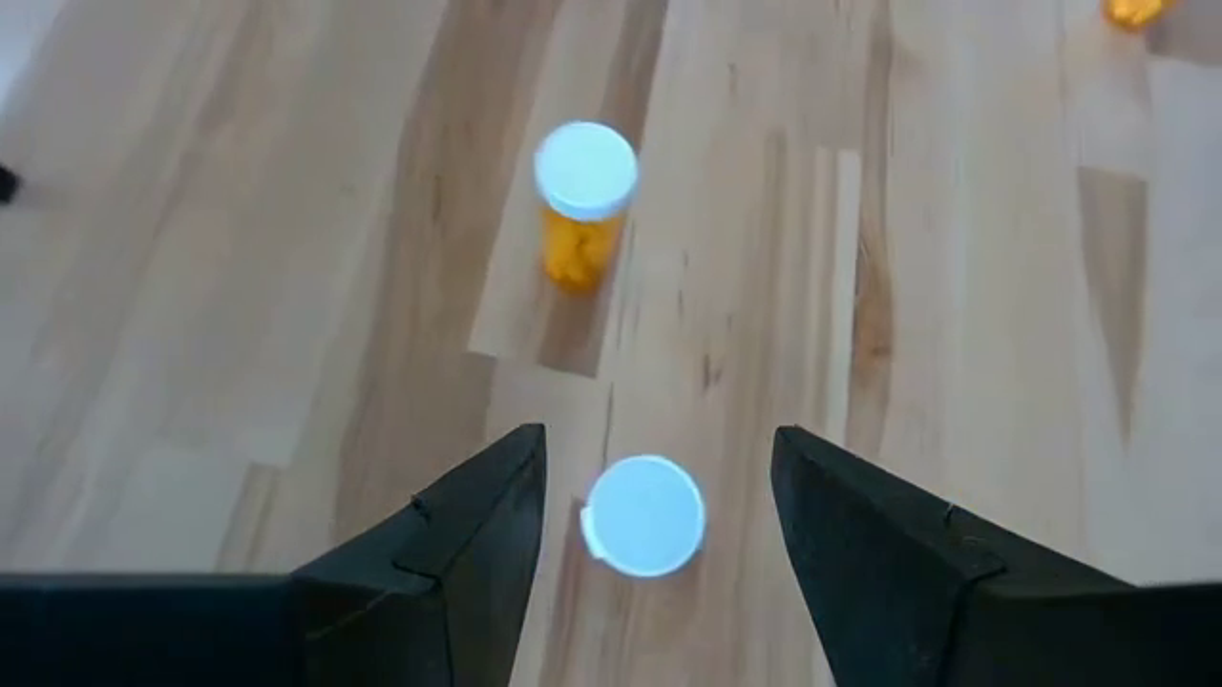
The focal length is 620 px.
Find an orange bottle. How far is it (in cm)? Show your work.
Location: (583, 155)
Opposite edges: (545, 208), (627, 208)
Span in the image = 627 - 545 = 82 px
Real span: about 2.2 cm
Distance from the camera = focal length * real span / span in the image = 620 * 2.2 / 82 = 16.6 cm
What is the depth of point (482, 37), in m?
0.24
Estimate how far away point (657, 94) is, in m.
0.24
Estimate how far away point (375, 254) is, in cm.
21.3
